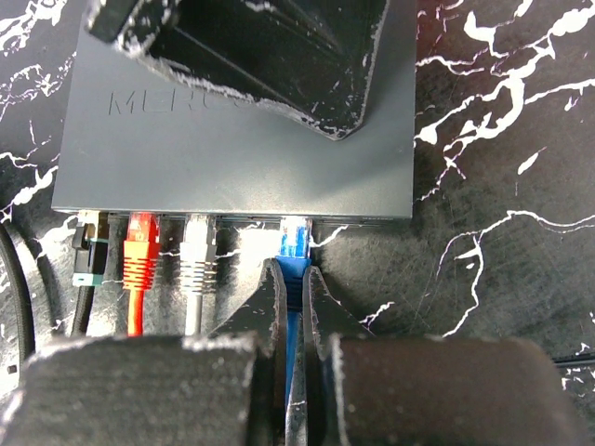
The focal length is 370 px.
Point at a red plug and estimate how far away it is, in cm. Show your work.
Location: (141, 243)
Opposite edges: (124, 274), (153, 274)
Size in the image = 153 - 124 = 29 px
Actual size ≈ 1.3 cm
Distance = focal length × actual size / size in the image = 370 × 1.3 / 29 = 16.6 cm
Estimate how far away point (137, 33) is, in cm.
6.7
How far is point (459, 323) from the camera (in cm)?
13.9
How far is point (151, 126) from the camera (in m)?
0.156
